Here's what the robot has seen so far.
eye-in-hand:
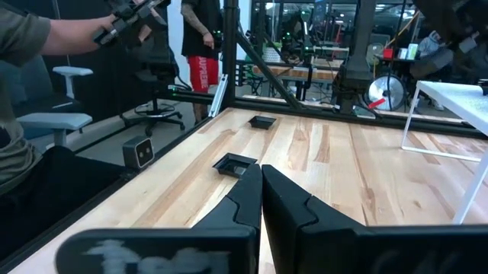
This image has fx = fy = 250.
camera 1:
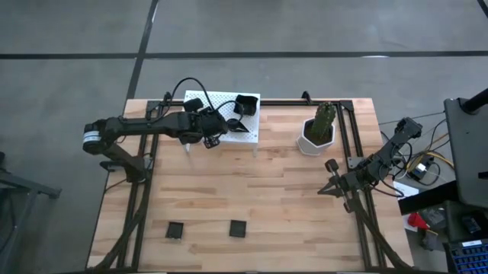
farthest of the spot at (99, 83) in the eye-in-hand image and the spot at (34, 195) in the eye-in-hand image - The spot at (99, 83) in the eye-in-hand image
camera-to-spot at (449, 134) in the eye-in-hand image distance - 67.9 centimetres
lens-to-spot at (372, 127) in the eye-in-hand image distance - 71.1 centimetres
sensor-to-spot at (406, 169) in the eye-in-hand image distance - 48.2 centimetres
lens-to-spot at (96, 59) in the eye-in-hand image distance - 289.0 centimetres
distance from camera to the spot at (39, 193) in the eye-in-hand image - 44.6 centimetres
